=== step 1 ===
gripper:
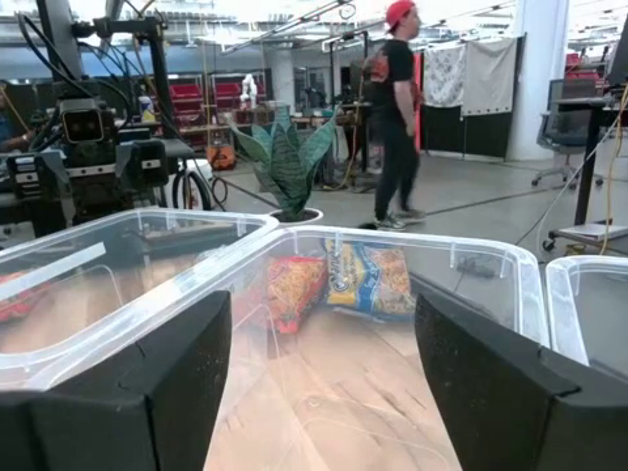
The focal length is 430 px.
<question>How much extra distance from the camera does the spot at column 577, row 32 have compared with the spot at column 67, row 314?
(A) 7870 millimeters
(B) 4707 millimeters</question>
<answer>B</answer>
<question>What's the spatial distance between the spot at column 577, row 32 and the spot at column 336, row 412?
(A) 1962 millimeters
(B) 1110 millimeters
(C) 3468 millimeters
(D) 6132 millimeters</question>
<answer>D</answer>
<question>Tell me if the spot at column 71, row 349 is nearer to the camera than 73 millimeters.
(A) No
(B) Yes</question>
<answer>A</answer>
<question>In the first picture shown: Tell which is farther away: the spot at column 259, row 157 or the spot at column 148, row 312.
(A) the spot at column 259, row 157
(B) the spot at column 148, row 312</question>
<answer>A</answer>
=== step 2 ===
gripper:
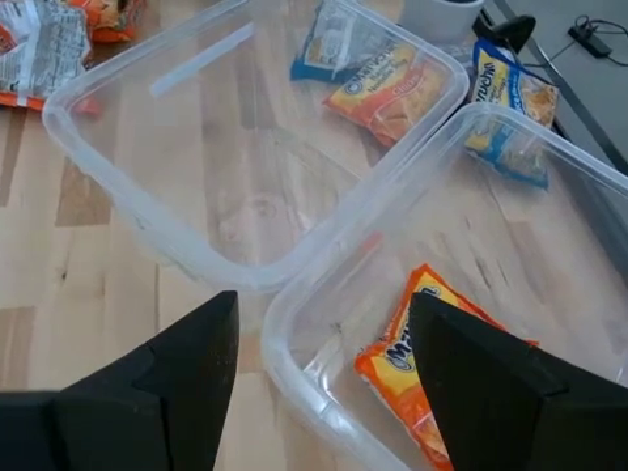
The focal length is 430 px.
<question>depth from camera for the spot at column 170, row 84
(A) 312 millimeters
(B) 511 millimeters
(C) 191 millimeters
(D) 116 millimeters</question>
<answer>A</answer>
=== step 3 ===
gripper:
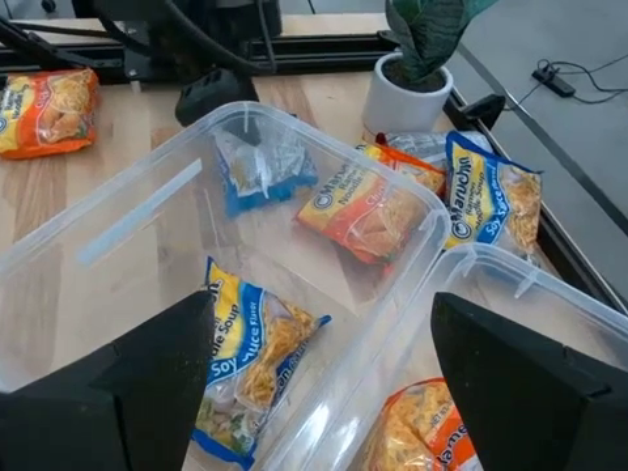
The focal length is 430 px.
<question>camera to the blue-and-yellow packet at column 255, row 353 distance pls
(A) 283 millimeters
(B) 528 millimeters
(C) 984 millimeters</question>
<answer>A</answer>
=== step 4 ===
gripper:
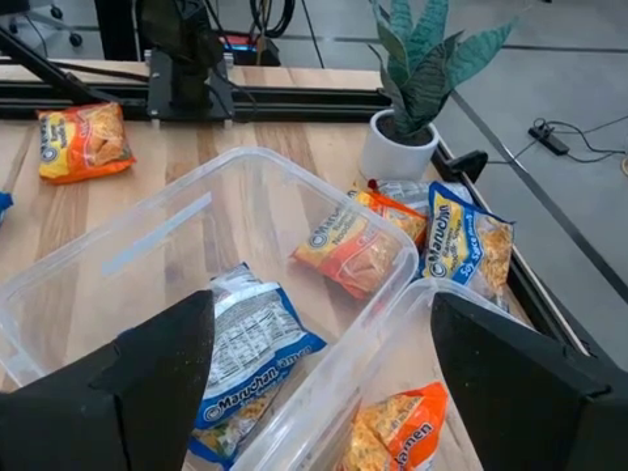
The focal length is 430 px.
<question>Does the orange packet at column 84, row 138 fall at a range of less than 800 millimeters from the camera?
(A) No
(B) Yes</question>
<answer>B</answer>
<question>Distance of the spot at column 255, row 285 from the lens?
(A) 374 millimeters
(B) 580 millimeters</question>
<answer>A</answer>
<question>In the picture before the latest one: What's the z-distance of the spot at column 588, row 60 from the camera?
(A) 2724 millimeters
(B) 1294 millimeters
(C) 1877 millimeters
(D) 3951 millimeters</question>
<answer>A</answer>
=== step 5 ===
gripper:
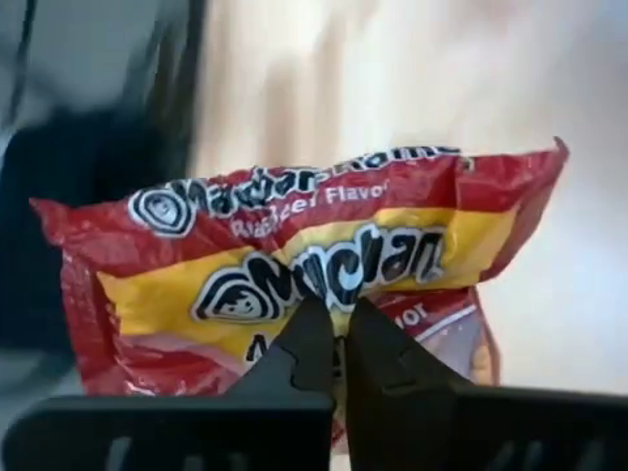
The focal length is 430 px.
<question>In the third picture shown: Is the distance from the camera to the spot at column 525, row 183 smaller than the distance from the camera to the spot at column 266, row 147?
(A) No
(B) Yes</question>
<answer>A</answer>
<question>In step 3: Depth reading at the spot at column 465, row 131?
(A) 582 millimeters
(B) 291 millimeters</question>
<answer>A</answer>
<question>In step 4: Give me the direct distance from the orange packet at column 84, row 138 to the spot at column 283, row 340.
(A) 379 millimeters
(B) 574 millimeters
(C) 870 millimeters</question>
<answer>A</answer>
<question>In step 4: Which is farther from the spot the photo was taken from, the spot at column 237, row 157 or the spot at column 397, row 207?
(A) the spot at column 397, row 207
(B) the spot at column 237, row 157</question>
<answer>A</answer>
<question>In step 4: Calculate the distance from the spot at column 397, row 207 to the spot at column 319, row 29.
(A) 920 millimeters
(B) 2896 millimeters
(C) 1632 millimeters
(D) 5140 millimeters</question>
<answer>B</answer>
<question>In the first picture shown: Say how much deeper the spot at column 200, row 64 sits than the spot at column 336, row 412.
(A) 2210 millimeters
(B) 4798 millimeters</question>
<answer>B</answer>
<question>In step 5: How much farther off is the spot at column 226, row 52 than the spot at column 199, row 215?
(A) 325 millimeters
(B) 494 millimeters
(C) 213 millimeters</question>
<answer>C</answer>
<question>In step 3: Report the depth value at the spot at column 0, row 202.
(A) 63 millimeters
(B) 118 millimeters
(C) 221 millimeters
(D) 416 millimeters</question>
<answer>D</answer>
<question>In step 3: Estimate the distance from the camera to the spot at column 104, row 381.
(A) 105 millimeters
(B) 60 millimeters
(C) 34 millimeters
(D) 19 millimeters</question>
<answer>B</answer>
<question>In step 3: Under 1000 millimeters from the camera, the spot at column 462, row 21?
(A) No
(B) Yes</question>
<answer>B</answer>
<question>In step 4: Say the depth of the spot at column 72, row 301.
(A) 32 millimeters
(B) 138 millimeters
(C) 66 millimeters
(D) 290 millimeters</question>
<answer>D</answer>
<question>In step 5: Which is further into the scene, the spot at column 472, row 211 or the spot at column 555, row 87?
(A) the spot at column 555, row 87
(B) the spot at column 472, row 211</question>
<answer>A</answer>
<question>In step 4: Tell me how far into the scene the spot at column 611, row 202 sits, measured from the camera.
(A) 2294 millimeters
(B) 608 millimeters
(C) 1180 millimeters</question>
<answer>A</answer>
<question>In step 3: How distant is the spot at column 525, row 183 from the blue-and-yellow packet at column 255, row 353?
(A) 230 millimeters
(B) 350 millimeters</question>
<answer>B</answer>
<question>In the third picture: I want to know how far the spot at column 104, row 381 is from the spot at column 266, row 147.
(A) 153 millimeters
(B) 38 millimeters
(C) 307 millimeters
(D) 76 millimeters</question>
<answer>C</answer>
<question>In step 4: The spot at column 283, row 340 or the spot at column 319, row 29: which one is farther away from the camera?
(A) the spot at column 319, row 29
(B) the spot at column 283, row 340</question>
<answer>A</answer>
